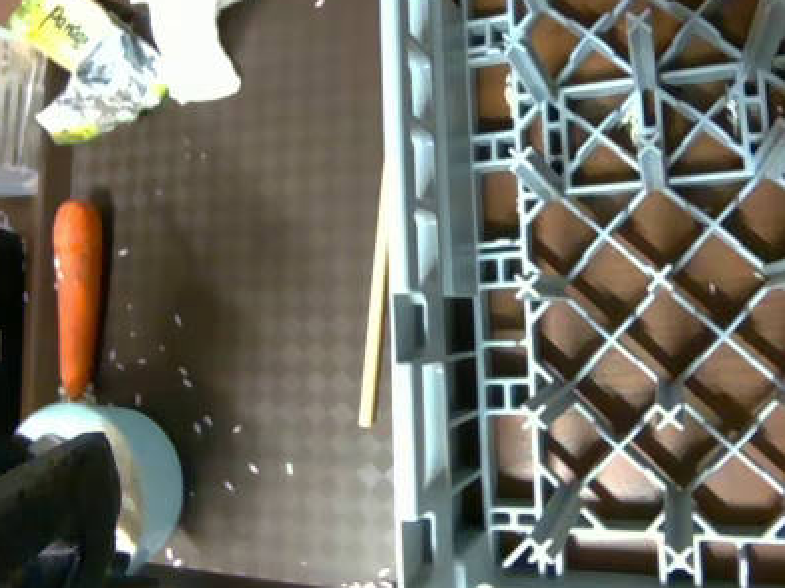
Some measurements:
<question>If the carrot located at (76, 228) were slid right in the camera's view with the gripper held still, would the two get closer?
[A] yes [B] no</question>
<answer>A</answer>
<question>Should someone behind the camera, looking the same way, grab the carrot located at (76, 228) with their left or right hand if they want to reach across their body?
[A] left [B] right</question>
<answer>B</answer>
